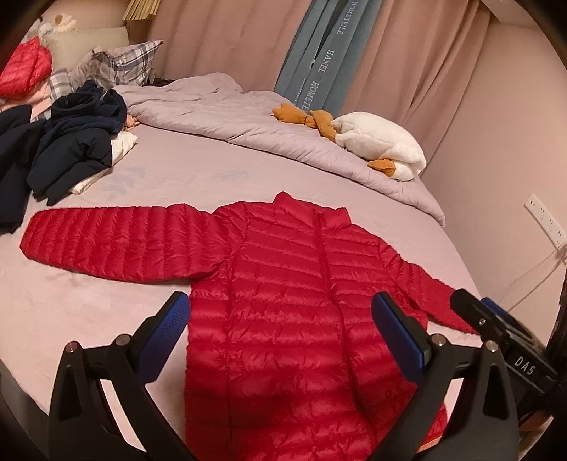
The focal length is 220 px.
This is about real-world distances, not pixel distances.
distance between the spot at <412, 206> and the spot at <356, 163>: 33 cm
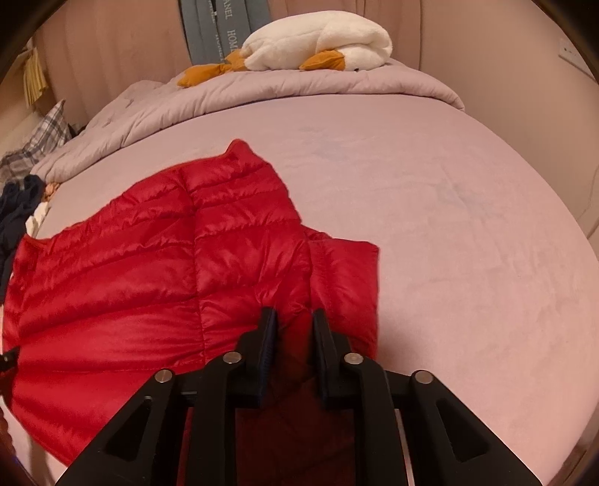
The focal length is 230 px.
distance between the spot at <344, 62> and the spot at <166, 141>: 52 cm
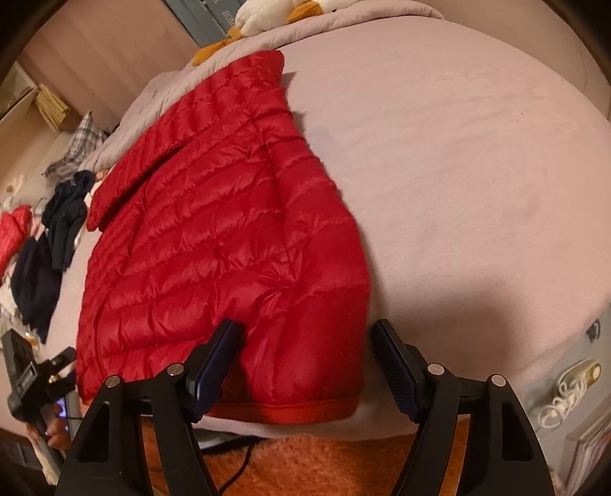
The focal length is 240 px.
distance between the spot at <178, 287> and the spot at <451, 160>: 20 cm
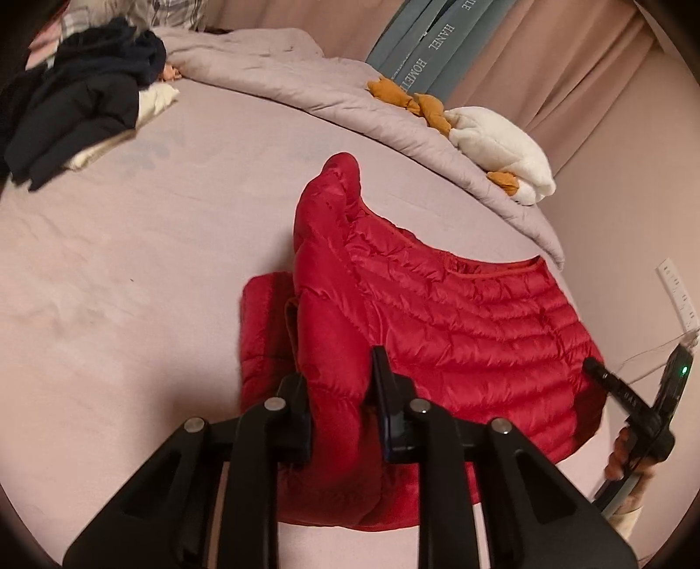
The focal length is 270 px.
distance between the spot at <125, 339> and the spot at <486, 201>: 85 cm
